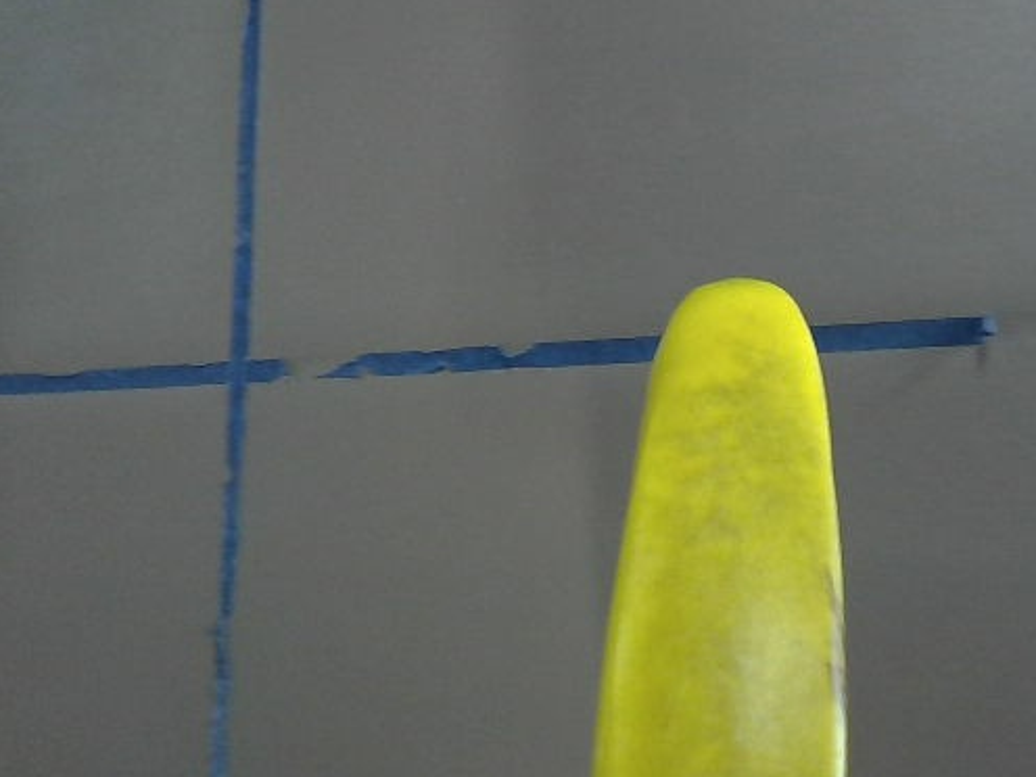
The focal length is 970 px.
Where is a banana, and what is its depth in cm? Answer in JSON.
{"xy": [723, 684], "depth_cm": 12.2}
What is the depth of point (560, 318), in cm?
38.6
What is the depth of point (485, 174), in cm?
40.7
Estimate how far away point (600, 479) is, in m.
0.371
